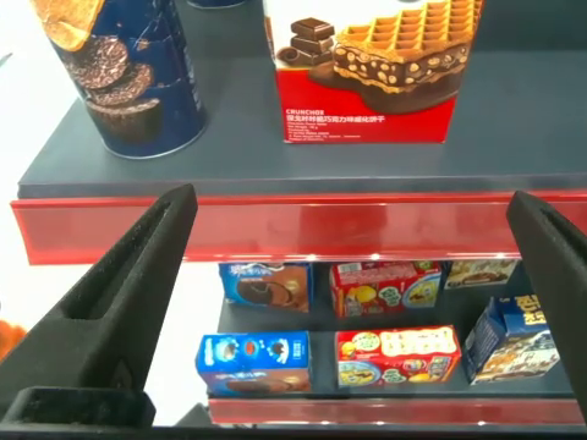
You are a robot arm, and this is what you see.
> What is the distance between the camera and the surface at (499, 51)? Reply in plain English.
In camera coordinates, the surface at (499, 51) has a depth of 0.282 m.
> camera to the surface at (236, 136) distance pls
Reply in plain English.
The surface at (236, 136) has a depth from the camera of 0.241 m.
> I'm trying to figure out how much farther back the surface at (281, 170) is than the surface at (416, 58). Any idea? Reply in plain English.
Depth-wise, the surface at (281, 170) exceeds the surface at (416, 58) by 0.029 m.
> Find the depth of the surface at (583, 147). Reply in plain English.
The estimated depth of the surface at (583, 147) from the camera is 0.214 m.
